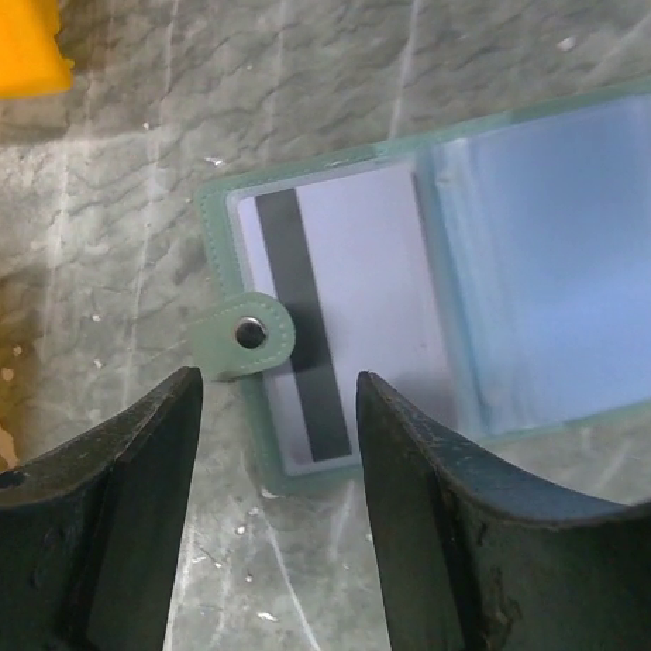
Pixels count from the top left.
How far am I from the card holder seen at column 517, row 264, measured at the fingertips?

The gap is 9 centimetres.

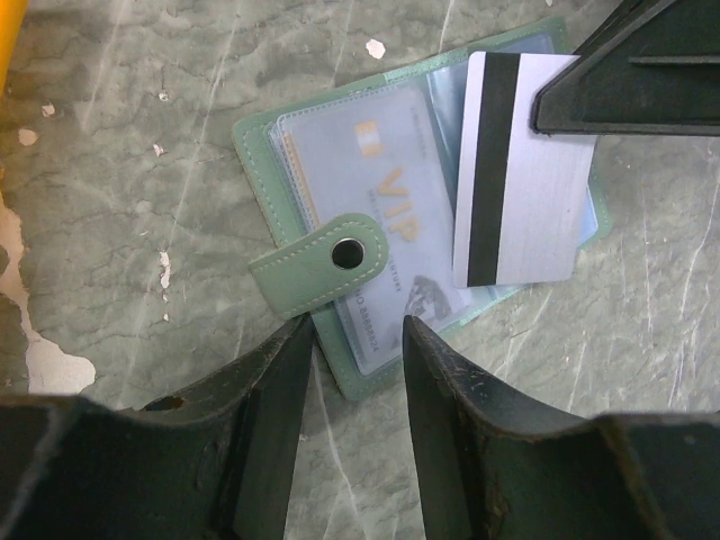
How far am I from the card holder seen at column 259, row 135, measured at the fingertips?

The gap is 7 centimetres.

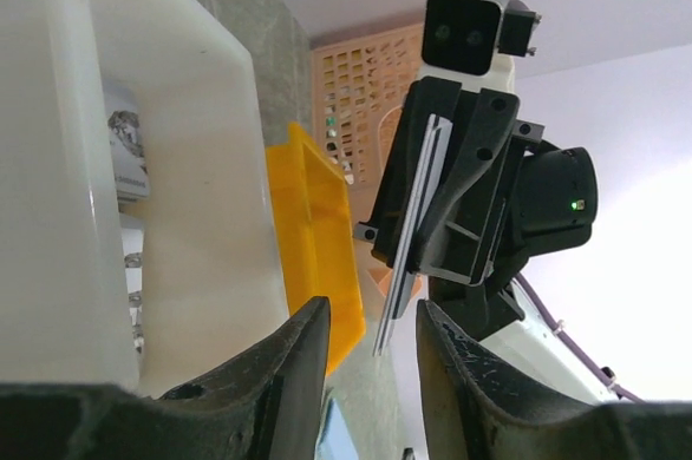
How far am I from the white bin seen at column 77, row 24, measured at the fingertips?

The gap is 12 centimetres.

